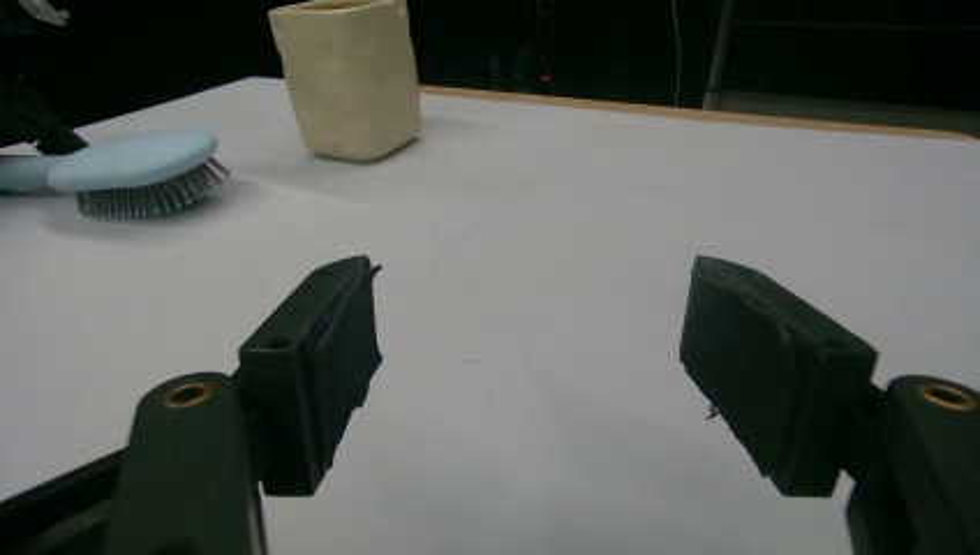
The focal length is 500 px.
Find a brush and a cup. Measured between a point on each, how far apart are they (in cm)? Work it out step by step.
Brush: at (137, 176), depth ~ 30.8 cm
Cup: at (340, 38), depth ~ 33.4 cm
Offset in the image plane ~ 15.3 cm
Depth offset = 33.4 - 30.8 = 2.6 cm
Straight-line distance = sqrt(offset in the image plane**2 + depth offset**2) = sqrt(15.3**2 + 2.6**2) = 15.5 cm
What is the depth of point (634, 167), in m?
0.353
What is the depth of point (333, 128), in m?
0.376
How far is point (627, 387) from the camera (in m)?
0.185
